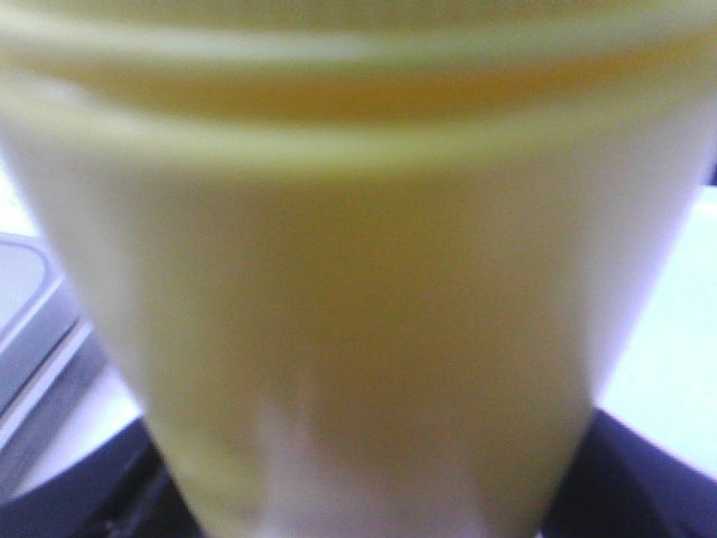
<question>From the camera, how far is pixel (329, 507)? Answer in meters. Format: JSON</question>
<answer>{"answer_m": 0.069}</answer>
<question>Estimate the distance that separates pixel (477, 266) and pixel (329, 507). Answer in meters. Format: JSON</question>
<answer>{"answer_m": 0.036}</answer>
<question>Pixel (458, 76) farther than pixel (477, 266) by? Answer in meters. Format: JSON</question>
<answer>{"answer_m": 0.032}</answer>
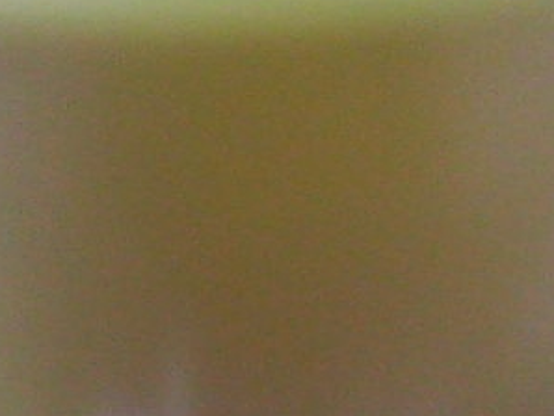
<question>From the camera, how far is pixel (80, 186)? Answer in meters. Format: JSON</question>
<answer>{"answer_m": 0.108}</answer>
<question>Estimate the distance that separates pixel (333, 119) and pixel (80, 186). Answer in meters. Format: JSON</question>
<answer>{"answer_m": 0.031}</answer>
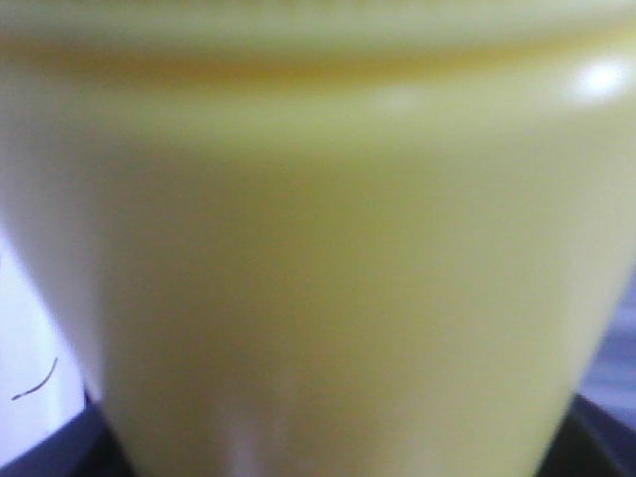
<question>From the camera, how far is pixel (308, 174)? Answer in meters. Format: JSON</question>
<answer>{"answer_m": 0.047}</answer>
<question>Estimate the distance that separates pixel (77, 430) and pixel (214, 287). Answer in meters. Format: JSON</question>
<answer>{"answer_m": 0.027}</answer>
